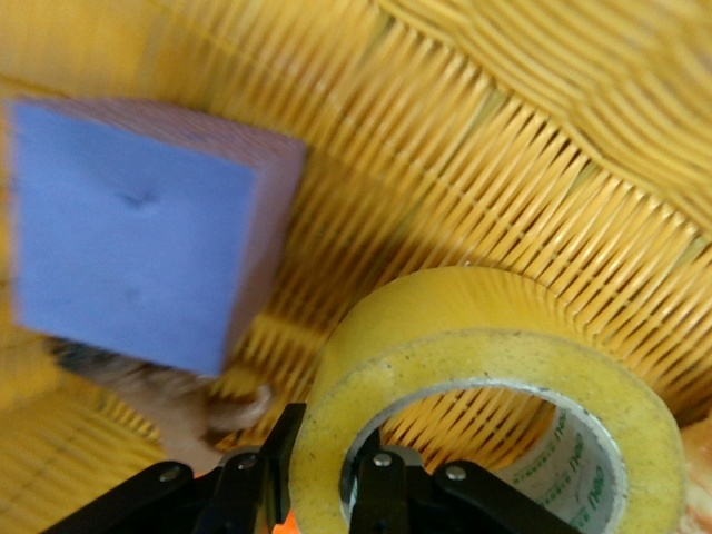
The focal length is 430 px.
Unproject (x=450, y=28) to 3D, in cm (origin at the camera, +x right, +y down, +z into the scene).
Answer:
(2.5, -6.6, 11.8)

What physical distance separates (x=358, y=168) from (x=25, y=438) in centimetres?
18.2

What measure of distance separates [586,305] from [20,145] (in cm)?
17.1

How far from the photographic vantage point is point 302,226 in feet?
0.503

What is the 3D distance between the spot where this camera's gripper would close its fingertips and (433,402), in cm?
4.3

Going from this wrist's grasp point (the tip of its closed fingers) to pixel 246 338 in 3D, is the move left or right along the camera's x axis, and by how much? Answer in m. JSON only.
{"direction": "left", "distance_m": 0.035}

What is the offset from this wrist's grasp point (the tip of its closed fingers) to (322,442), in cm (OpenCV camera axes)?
(0.1, -1.3, -4.8)

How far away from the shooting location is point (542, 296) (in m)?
0.134

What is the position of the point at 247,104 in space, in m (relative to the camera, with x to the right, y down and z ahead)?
(-0.037, -0.054, 0.141)

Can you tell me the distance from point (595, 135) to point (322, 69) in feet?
0.276

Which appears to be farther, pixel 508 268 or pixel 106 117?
pixel 508 268

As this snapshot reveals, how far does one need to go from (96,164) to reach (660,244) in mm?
166

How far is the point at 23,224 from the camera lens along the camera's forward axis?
10.5cm

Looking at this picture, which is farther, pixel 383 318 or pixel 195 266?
pixel 383 318

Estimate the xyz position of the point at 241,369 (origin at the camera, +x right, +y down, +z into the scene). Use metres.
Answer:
(-0.049, 0.042, 0.179)

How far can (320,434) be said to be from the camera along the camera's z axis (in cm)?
11.5

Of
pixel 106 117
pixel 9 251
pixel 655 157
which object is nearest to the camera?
pixel 106 117

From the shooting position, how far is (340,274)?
6.23 inches

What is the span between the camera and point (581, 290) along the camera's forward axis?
149mm

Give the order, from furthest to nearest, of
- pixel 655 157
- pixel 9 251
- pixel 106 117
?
pixel 9 251, pixel 655 157, pixel 106 117

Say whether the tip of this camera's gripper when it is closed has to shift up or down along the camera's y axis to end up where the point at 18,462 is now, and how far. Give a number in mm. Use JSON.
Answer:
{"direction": "down", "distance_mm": 21}

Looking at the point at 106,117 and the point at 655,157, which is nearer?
the point at 106,117

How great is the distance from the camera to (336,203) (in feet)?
0.488

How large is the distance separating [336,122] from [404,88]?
0.024 meters

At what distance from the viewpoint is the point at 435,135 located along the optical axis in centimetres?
13.6

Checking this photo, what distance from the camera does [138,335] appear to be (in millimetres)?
111

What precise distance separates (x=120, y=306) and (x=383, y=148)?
3.53 inches
